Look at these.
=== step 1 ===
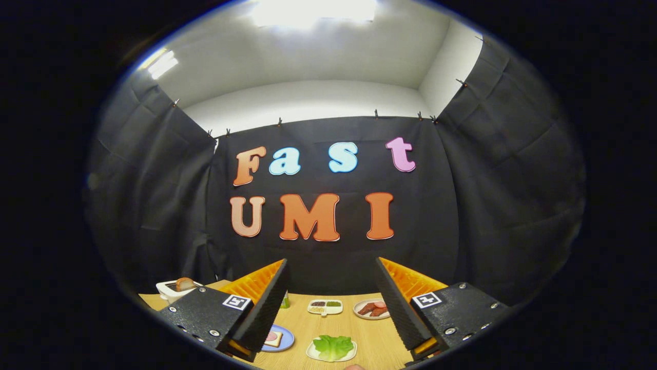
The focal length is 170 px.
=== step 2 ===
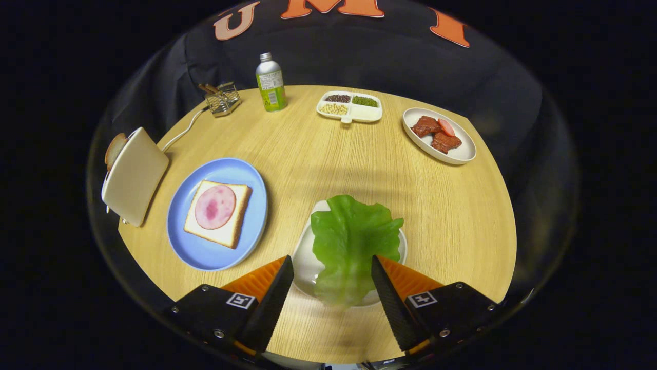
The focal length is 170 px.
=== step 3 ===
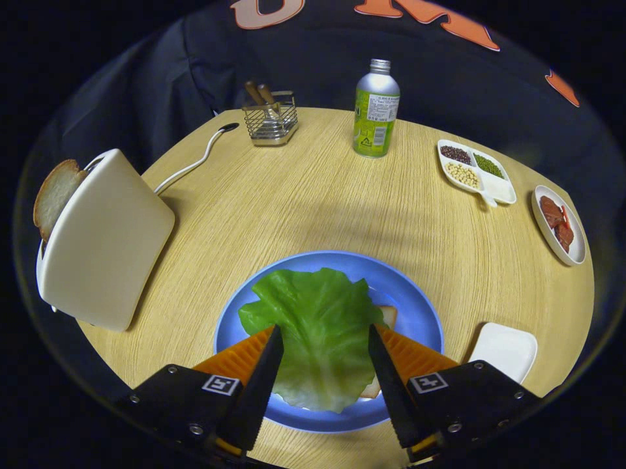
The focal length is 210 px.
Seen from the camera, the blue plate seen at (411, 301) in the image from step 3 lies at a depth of 175 millimeters.
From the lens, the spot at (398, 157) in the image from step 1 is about 1153 millimeters away.
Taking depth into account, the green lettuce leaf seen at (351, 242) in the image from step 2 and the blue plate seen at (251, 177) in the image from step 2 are 197 millimeters apart.
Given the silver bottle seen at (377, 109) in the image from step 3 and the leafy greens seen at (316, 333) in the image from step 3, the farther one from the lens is the silver bottle.
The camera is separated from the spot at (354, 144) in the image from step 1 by 1215 millimeters.
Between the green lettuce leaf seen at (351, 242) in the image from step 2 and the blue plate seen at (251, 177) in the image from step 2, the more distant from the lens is the blue plate.
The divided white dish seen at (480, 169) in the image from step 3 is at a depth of 282 millimeters.
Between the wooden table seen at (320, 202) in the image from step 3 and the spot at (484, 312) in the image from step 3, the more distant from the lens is the wooden table seen at (320, 202) in the image from step 3.
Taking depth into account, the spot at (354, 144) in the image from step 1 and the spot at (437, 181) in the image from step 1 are 689 millimeters apart.
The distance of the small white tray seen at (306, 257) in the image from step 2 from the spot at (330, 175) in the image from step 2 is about 152 millimeters.
